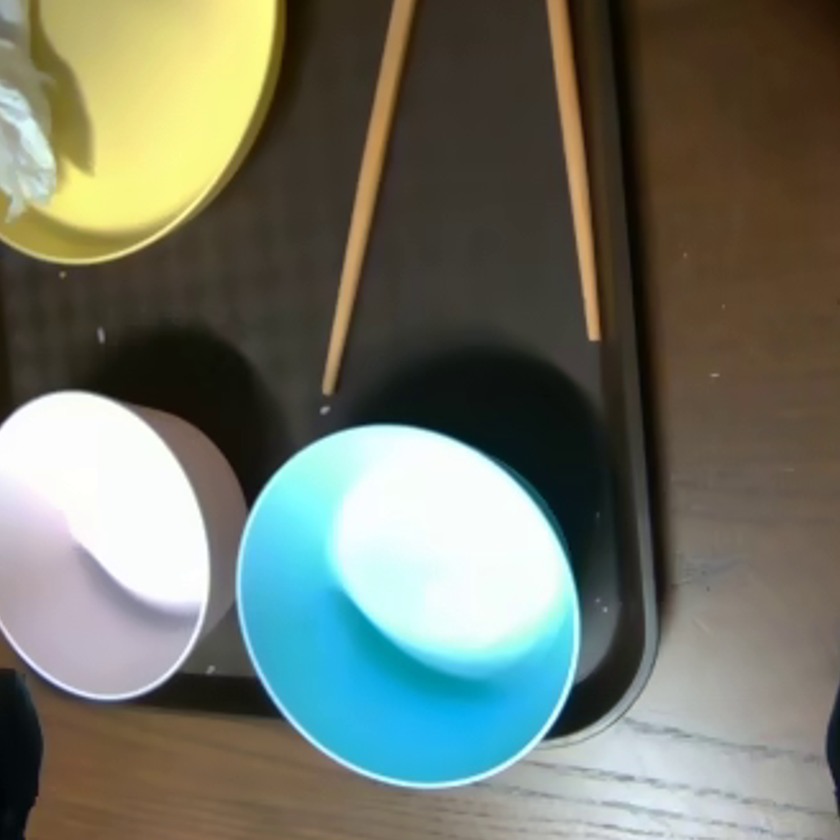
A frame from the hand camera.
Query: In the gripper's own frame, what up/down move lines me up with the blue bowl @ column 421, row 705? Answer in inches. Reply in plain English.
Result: The TCP, moving up or down in gripper coordinates to center on the blue bowl @ column 421, row 705, needs to go 6 inches down.
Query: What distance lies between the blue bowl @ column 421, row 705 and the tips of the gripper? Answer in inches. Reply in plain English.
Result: The Euclidean distance from the gripper fingertips to the blue bowl is 8 inches.
